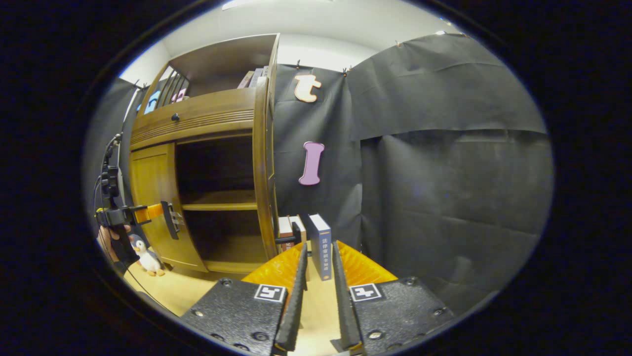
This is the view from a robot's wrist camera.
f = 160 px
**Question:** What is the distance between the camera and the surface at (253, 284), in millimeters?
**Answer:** The surface at (253, 284) sits about 64 mm away.

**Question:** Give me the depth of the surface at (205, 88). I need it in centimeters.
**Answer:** Close to 57.7 cm.

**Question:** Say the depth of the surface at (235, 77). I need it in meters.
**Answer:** Somewhere near 0.620 m.

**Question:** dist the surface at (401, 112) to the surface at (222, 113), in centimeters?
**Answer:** It comes to 76.6 cm.

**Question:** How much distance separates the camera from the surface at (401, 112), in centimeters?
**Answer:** About 64.1 cm from the camera.

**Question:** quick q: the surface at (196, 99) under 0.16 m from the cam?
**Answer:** no

